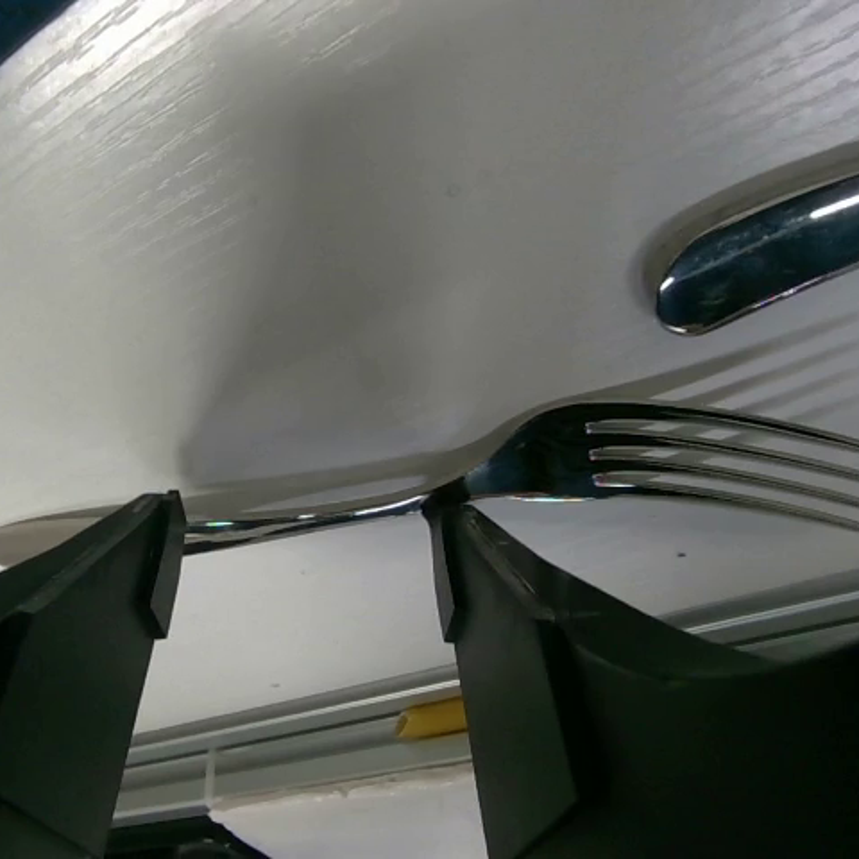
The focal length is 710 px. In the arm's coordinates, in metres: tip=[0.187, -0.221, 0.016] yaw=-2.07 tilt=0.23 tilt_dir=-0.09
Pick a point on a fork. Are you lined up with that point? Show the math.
Fork: at (654, 462)
Spot straight below the gripper: (307, 486)
Error right in the picture ≈ 0.070 m
Error up in the picture ≈ 0.016 m
Picture right, in the arm's axes = (cos(yaw), sin(yaw)) = (cos(-2.07), sin(-2.07)) = (-0.479, -0.878)
Picture up, in the arm's axes = (-sin(yaw), cos(yaw)) = (0.878, -0.479)
Move = error right × picture right + error up × picture up = 0.070 × (-0.479, -0.878) + 0.016 × (0.878, -0.479) = (-0.019, -0.069) m
Target = tip + move = (0.187, -0.221) + (-0.019, -0.069) = (0.168, -0.290) m
Distance to move = √((-0.019)² + (-0.069)²) = 0.072 m
Lined up (within 0.02 m)? 0.072 ≥ 0.02, so no
